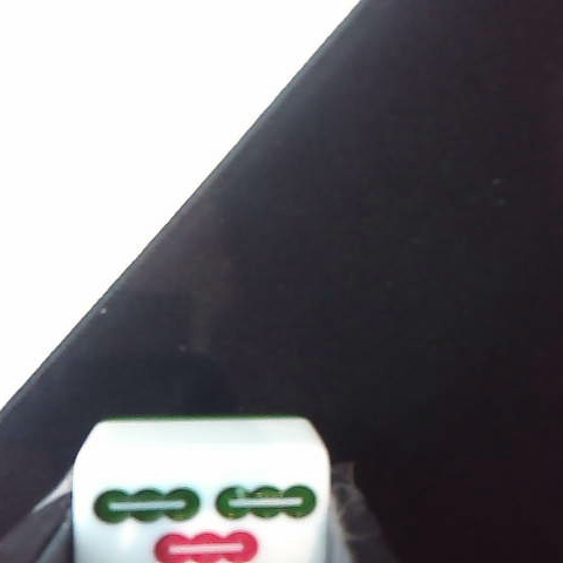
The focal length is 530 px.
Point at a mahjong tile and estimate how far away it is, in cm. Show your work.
Pixel: (198, 494)
Edges: (72, 490), (331, 490)
Span in pixels = 331 - 72 = 259 px
Physical span ≈ 4.4 cm
Distance from the camera = focal length * physical span / span in pixels = 530 * 4.4 / 259 = 9.0 cm
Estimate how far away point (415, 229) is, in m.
0.109
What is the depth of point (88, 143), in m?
0.126
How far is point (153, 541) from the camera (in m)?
0.090
